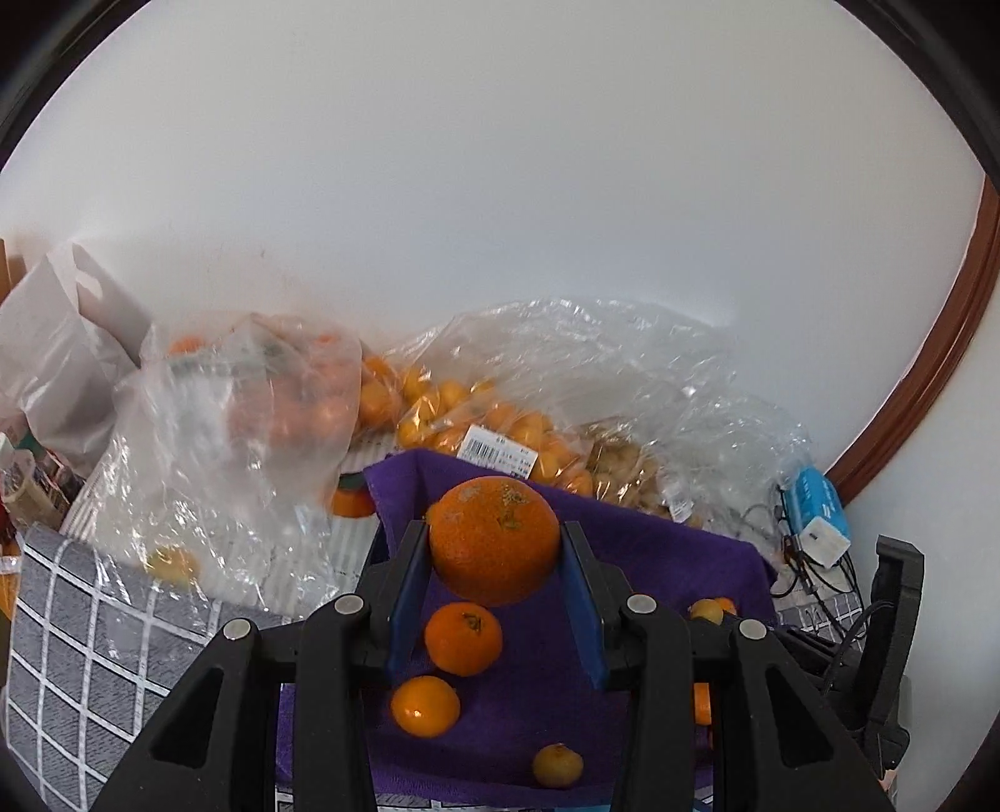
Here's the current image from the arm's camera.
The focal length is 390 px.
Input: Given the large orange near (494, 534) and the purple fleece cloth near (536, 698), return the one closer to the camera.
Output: the large orange
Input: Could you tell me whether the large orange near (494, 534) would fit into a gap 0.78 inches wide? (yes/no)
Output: no
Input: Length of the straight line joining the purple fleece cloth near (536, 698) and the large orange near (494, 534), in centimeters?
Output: Roughly 15.4 centimeters.
